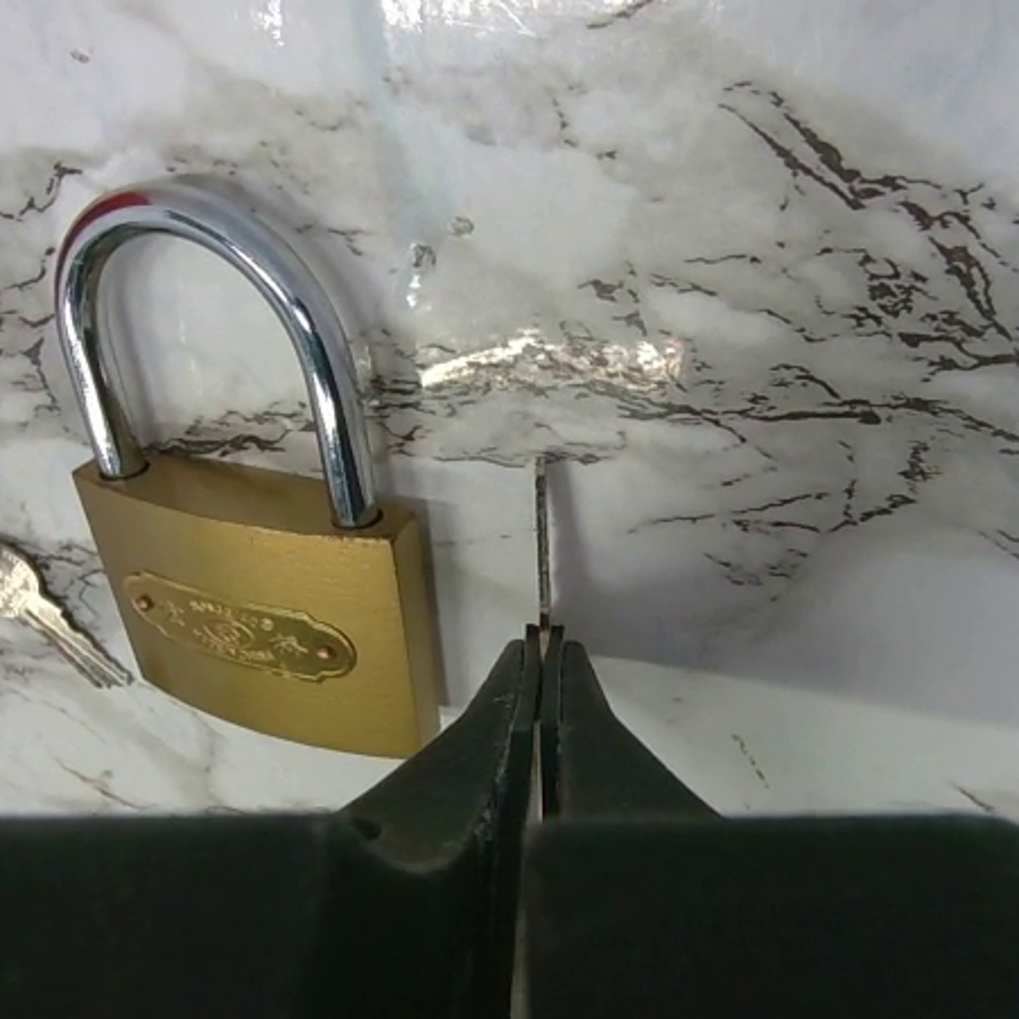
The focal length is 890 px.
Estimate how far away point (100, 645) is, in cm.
20.9
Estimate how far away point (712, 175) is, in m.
0.11
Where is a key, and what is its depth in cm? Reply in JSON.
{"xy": [541, 547], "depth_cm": 14.5}
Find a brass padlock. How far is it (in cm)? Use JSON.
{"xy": [263, 615], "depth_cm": 15.4}
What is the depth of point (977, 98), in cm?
9.6
